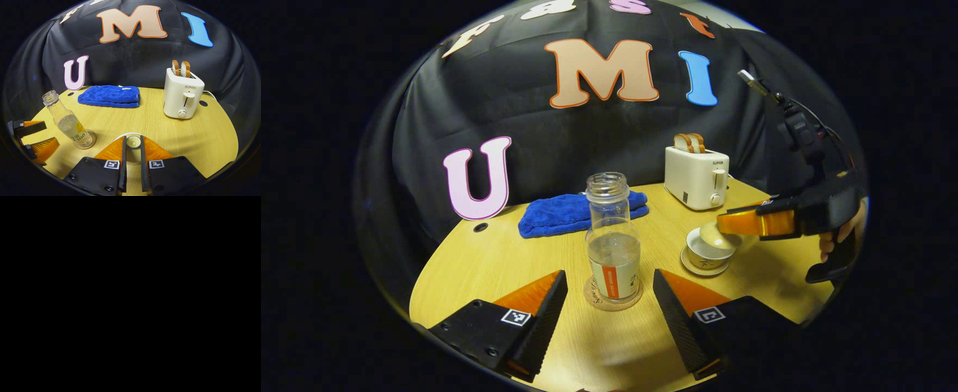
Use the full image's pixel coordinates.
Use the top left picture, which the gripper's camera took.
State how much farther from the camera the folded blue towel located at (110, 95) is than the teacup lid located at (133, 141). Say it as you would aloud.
three hundred eighteen millimetres
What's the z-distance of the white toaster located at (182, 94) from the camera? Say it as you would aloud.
two hundred thirty-one millimetres
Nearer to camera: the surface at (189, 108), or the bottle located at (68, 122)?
the bottle located at (68, 122)
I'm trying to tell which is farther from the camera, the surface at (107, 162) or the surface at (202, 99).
the surface at (202, 99)
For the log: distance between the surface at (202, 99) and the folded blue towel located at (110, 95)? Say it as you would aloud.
five hundred twenty-seven millimetres
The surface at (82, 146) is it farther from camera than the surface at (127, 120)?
no
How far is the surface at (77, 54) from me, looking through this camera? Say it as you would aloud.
four hundred ninety-nine millimetres
